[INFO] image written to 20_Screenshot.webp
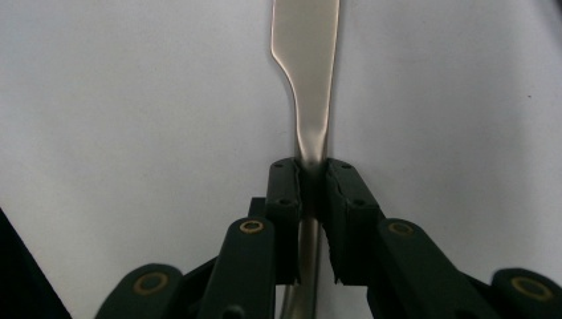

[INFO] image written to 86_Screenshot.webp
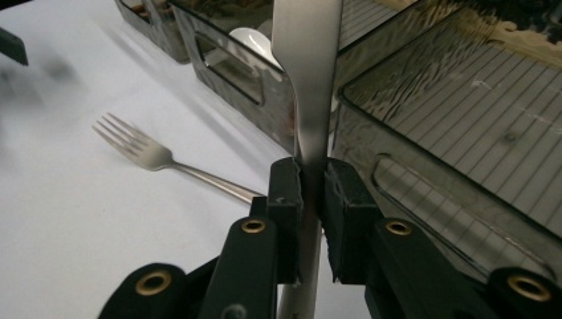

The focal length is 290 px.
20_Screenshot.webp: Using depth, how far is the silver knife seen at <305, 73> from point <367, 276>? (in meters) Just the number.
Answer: 0.055
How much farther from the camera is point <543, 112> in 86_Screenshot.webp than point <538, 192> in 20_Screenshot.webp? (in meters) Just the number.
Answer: 0.131
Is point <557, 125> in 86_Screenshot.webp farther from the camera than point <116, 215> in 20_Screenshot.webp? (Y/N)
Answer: Y
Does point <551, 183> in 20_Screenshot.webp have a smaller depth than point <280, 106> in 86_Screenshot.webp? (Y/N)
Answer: Y
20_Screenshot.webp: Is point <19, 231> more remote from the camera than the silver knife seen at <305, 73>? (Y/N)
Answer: Y
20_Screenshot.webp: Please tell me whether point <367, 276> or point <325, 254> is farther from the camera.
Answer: point <325, 254>
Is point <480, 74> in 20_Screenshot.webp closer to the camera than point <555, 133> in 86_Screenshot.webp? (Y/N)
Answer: Y
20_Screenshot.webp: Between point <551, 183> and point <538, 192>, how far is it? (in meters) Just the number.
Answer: 0.005
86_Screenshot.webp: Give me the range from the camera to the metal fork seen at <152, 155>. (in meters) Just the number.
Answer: 0.231
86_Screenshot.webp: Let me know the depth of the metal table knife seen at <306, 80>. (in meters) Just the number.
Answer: 0.085
